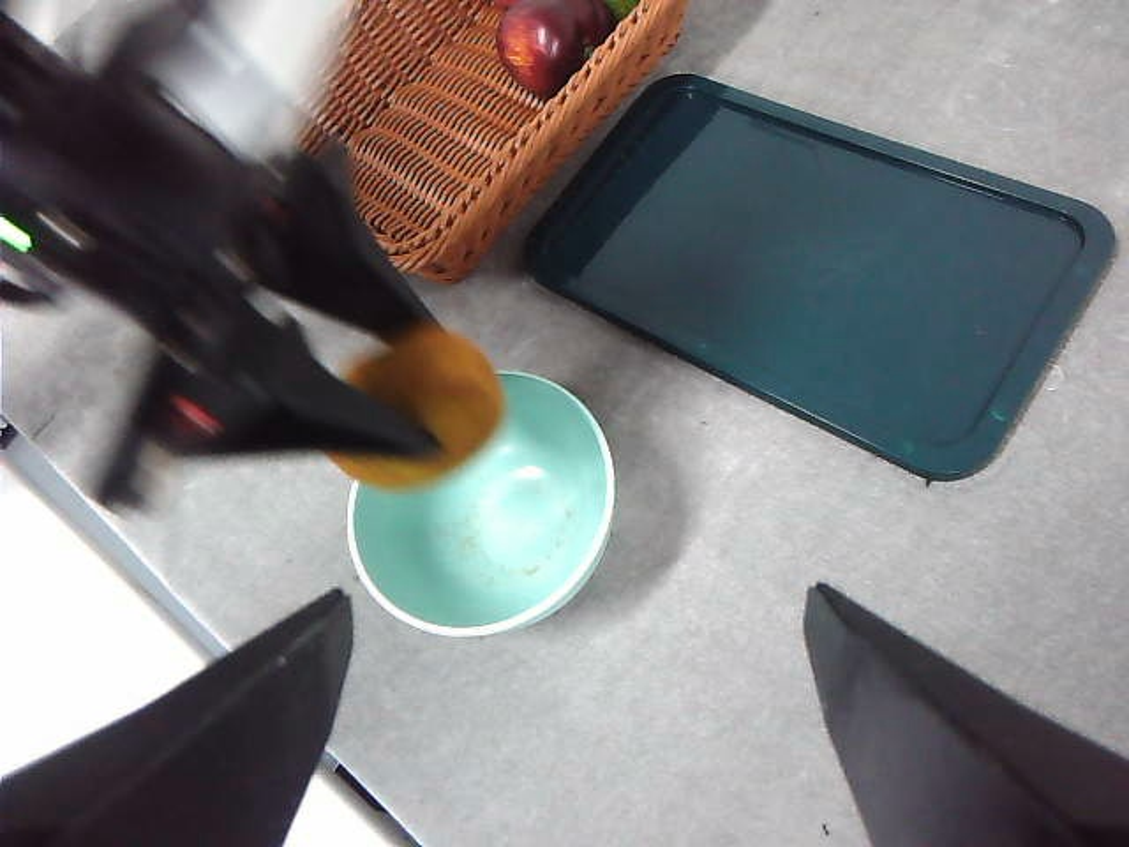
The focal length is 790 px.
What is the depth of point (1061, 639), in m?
0.317
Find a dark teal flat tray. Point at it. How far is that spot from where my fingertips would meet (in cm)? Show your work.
Where the fingertips would meet: at (584, 611), depth ~ 12.3 cm
Dark teal flat tray: at (819, 263), depth ~ 41.2 cm
Forward = object depth - fingertip depth = 41.2 - 12.3 = 28.9 cm
Right of the fingertips ~ 12.4 cm
Down from the fingertips ~ -11.1 cm
Distance = sqrt(forward**2 + right**2 + down**2) = sqrt(28.9**2 + 12.4**2 + (-11.1)**2) = 33.3 cm
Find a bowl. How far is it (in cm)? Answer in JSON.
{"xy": [485, 512], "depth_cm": 40.0}
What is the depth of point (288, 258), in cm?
27.2
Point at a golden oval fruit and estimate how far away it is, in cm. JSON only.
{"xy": [424, 404], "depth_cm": 26.8}
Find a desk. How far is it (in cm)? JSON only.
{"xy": [741, 563], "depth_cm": 35.9}
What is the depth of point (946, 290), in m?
0.389
